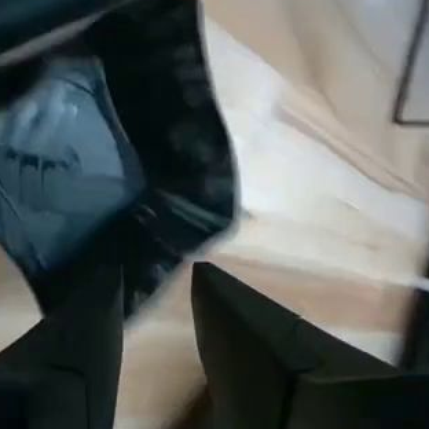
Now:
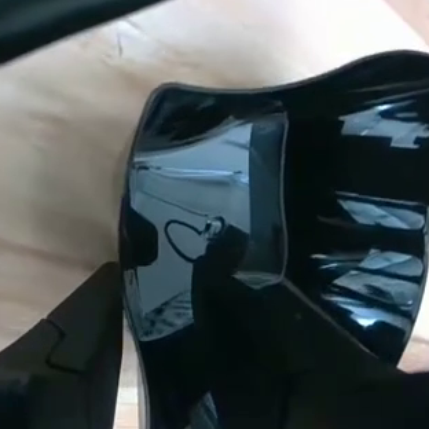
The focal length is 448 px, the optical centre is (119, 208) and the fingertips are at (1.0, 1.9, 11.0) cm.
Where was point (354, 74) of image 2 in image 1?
[130, 17]
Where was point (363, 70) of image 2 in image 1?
[133, 12]
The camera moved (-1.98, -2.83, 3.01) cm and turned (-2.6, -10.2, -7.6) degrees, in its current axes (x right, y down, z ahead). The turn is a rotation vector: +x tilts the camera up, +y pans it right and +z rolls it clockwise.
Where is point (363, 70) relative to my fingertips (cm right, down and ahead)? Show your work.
Same point in image 1: (133, 12)
Lens distortion: small
Without the rotation = (133, 12) rotated by (2.6, 10.2, 7.6) degrees = (244, -9)
Parallax in x = 244 - 363 = -119 px
Pixels from centre = 244 - 119 = 125 px
Depth = (focal length · move right - pixels from centre · move ahead) / parallax = (448 · (-1.98) - 125 · 3.01) / (-119) = (-887.04 - 376.25) / (-119) = -1263.29 / (-119) = 10.6 cm
Right of the camera = (x - centre x) · depth / focal length = (363 - 119) · 10.6 / 448 = 5.8 cm
Down from the camera = (y - centre y) · depth / focal length = (70 - 208) · 10.6 / 448 = -3.3 cm
From the fingertips = (right, down, depth) - fingertips = (5.8, -3.3, 10.6) - (1.0, 1.9, 11.0) = (4.8, -5.2, -0.4) cm
Between the fingers? no
